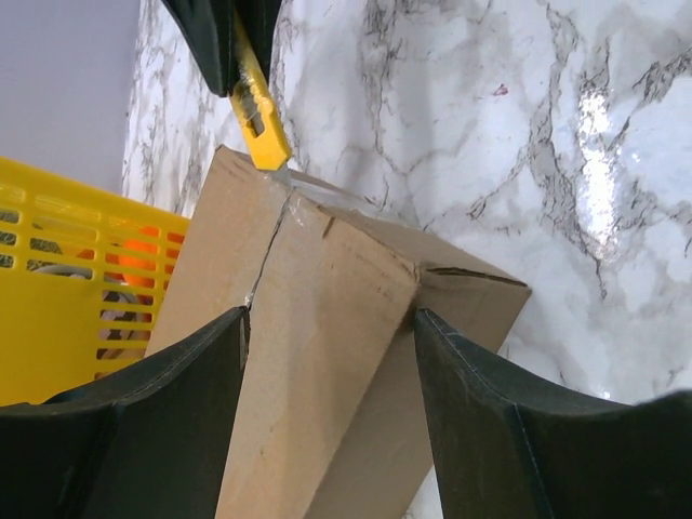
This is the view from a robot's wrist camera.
Depth-wise, which is further back, the point at [426, 45] or the point at [505, 134]?
the point at [426, 45]
Depth-wise, which is further back, the point at [451, 43] or the point at [152, 231]?
the point at [152, 231]
Depth-wise, which is further back, the point at [316, 376] or the point at [496, 320]?
the point at [496, 320]
Estimate the distance between the camera and the point at [38, 130]. A rough figure will do.
23 in
How far is the point at [451, 43] from the point at [38, 130]? A rough figure will do.
23 in
